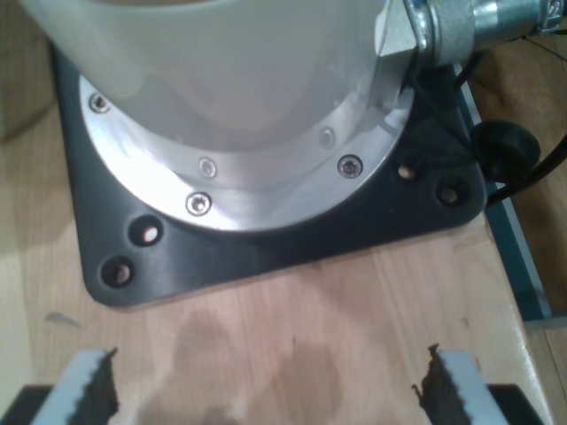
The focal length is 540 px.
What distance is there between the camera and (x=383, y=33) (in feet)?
0.49

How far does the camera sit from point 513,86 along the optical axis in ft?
3.14

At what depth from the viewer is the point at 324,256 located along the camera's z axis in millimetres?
192

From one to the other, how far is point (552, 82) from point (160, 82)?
99.5 centimetres

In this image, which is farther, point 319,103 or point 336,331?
point 336,331

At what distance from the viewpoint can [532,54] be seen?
96.6 cm

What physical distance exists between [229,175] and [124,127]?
0.148 ft

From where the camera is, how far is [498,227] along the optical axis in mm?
844

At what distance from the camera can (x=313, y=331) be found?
0.19 meters

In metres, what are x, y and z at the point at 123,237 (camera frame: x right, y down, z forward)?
(-0.058, 0.008, 0.197)

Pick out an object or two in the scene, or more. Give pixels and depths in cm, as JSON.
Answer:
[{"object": "wooden table", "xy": [292, 319], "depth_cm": 19.2}, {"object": "black base plate", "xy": [292, 239], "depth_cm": 19.4}]

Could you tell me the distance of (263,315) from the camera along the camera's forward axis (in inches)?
7.58

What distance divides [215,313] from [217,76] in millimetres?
104

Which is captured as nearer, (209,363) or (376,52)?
(376,52)

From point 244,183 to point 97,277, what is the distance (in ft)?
0.21

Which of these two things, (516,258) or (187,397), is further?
(516,258)

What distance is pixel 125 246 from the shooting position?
19.6 cm

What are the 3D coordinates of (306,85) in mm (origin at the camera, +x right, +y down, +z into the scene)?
(5, -32, 131)
